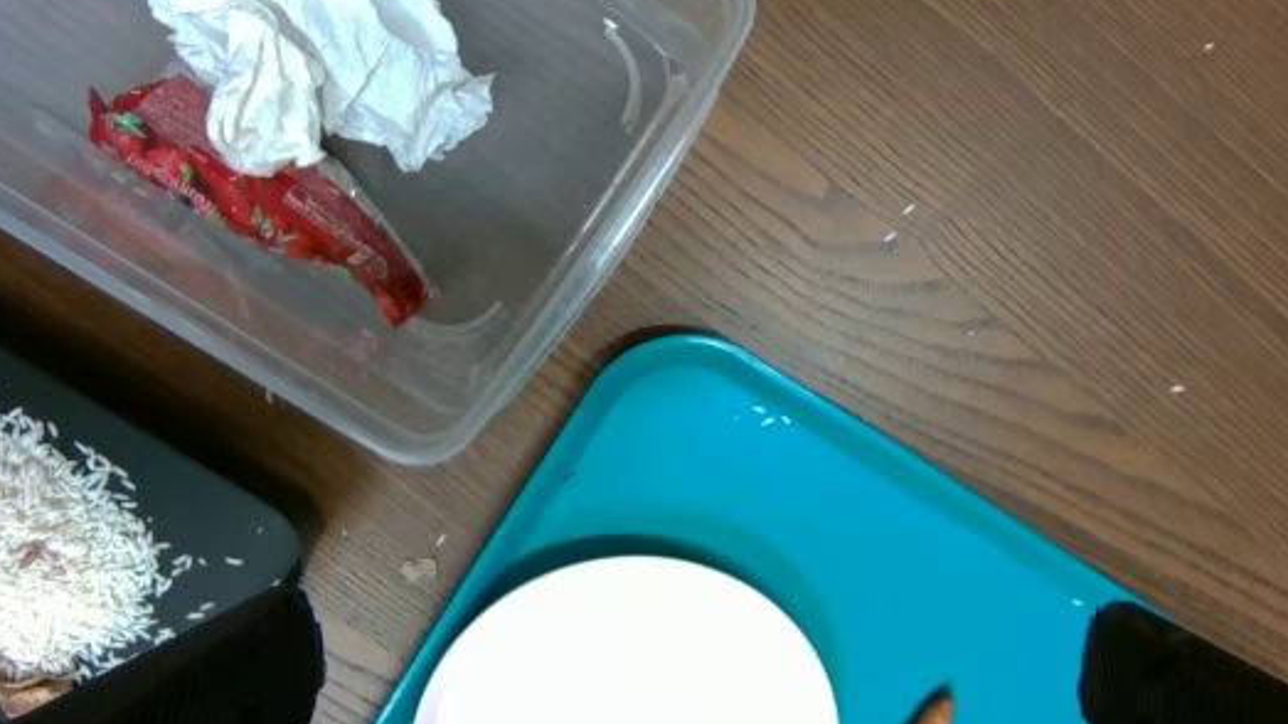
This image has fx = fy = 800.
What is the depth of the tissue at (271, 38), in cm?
27.9
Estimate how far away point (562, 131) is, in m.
0.334
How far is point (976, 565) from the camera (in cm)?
38.1
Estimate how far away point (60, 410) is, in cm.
31.9
